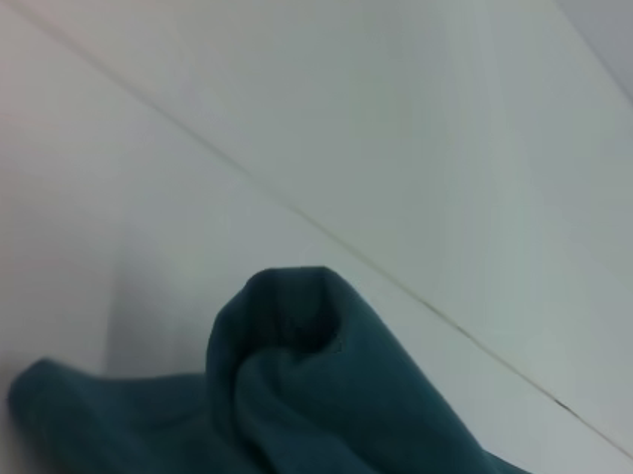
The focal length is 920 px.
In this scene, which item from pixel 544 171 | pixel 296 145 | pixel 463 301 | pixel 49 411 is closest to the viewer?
pixel 49 411

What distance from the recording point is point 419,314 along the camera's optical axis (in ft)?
1.447

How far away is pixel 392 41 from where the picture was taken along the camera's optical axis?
1.877 ft

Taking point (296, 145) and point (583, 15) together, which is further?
point (583, 15)

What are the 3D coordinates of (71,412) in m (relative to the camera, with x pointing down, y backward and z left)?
(0.045, -0.237, 0.063)

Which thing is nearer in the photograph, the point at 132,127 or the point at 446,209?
the point at 132,127

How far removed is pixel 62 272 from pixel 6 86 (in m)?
0.062

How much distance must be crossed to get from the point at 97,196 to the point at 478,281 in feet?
0.902

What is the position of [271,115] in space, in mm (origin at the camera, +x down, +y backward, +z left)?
(-54, -409, 20)

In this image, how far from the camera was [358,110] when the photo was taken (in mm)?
488

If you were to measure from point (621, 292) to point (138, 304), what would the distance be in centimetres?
55.5

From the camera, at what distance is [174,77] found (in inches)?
14.23

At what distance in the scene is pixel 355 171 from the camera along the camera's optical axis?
45.3 centimetres

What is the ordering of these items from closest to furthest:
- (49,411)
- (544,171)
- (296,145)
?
(49,411), (296,145), (544,171)

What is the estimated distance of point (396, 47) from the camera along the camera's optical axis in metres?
0.572

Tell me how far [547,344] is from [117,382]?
361 mm

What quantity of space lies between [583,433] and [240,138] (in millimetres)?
298

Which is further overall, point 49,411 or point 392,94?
point 392,94

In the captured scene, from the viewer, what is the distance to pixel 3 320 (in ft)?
0.808

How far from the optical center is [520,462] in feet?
1.501

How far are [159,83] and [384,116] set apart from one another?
7.39 inches

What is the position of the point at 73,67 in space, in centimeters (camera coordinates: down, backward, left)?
(-5.7, -31.7, 8.2)

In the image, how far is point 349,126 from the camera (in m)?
0.471
